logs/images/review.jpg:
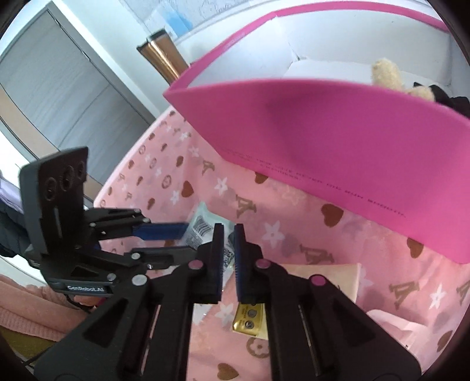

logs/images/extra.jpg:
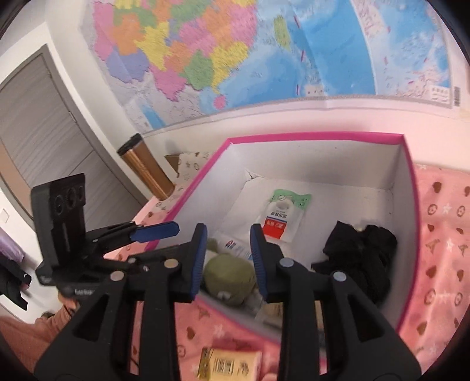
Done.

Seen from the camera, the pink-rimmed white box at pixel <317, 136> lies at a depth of 8.5 inches.
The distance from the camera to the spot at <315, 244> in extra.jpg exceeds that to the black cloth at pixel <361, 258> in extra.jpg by 3.1 inches.
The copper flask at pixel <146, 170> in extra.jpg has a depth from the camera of 17.4 inches.
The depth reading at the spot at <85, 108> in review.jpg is 35.6 inches.
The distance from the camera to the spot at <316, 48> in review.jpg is 7.9 inches.
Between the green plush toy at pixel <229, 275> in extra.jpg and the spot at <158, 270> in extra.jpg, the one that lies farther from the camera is the green plush toy at pixel <229, 275> in extra.jpg.
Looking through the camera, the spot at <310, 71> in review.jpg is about 8.2 inches away.
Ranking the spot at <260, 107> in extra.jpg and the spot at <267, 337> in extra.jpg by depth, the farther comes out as the spot at <260, 107> in extra.jpg.
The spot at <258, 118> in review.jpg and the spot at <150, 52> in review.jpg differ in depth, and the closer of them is the spot at <258, 118> in review.jpg.
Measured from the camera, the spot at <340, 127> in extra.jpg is 8.6 inches away.
